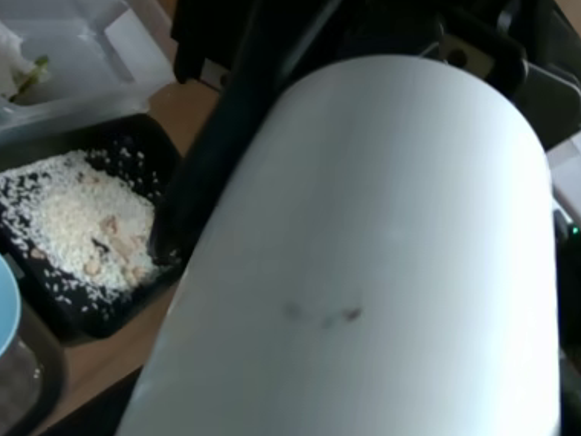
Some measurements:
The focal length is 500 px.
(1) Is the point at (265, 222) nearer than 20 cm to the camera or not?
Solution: yep
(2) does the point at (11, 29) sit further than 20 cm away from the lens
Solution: yep
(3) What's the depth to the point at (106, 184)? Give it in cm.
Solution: The camera is 57.5 cm from the point at (106, 184).
